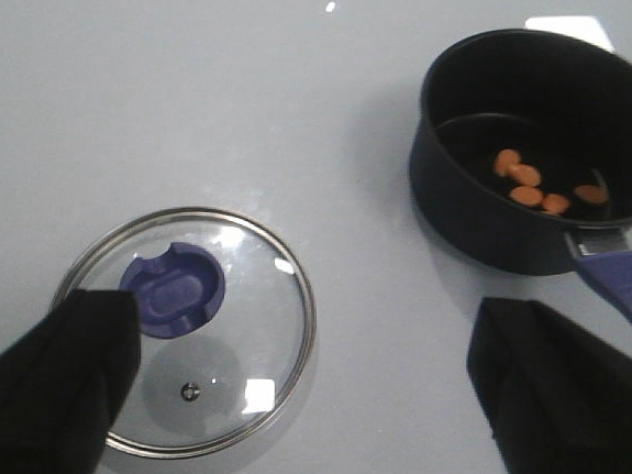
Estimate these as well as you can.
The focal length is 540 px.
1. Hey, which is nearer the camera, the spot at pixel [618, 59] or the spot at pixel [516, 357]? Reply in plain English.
In the comparison between the spot at pixel [618, 59] and the spot at pixel [516, 357], the closer to the camera is the spot at pixel [516, 357].
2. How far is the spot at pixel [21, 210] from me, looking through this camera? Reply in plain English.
From the viewpoint of this photo, the spot at pixel [21, 210] is 15.8 in away.
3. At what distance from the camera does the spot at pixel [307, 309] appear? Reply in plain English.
Measured from the camera, the spot at pixel [307, 309] is 14.5 in away.
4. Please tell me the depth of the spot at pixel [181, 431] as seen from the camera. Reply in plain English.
Along the camera's viewing axis, the spot at pixel [181, 431] is 12.9 in out.
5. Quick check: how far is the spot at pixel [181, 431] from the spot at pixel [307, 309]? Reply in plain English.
From the spot at pixel [181, 431] to the spot at pixel [307, 309] it is 4.2 in.
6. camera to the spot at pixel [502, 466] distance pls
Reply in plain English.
The range from the camera to the spot at pixel [502, 466] is 12.9 in.
